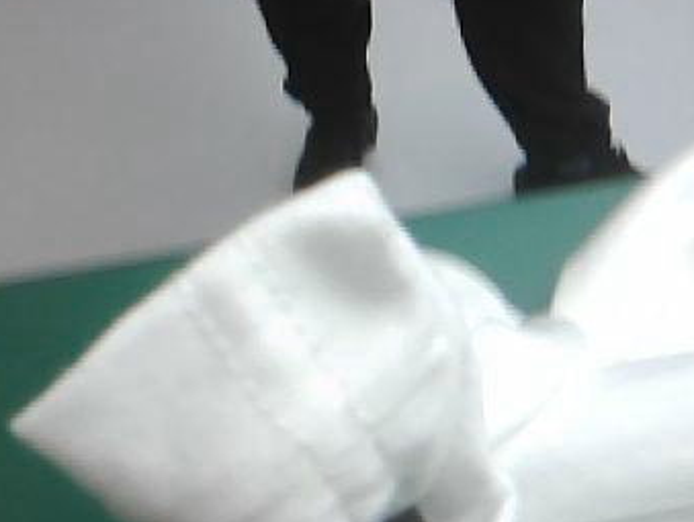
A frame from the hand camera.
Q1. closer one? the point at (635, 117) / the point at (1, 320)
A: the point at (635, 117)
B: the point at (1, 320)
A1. B

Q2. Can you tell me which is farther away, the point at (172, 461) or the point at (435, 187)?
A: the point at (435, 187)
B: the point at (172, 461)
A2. A

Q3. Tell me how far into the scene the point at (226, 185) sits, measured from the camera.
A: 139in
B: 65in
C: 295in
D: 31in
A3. B

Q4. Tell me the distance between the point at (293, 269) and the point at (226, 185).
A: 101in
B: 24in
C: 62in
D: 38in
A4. C

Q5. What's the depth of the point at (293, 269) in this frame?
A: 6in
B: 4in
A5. B

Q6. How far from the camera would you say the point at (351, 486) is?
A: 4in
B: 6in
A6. A

